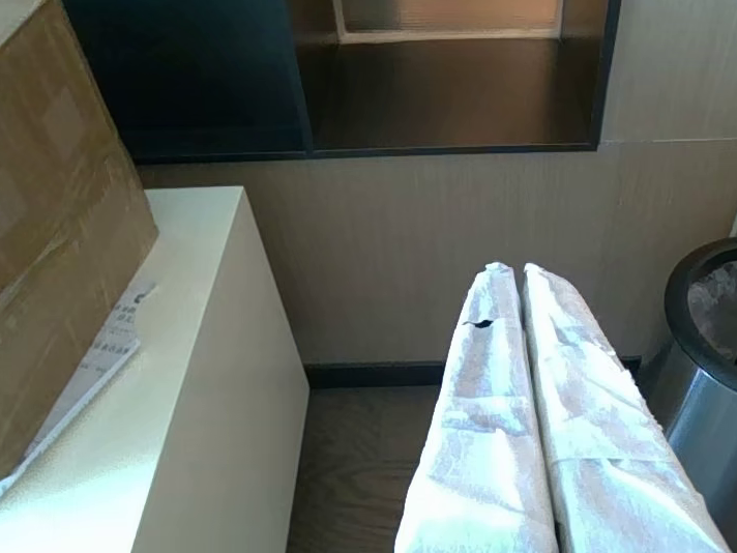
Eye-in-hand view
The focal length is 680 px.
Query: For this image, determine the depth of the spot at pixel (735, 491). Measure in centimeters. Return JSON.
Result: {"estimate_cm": 58.5}
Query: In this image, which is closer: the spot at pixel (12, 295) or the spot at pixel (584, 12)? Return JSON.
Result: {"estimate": "spot at pixel (12, 295)"}
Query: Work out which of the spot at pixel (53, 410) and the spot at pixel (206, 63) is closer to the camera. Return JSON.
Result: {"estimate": "spot at pixel (53, 410)"}
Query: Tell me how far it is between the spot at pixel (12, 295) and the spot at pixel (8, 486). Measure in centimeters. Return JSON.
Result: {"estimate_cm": 11.3}
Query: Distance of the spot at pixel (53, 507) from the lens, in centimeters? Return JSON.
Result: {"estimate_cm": 40.1}
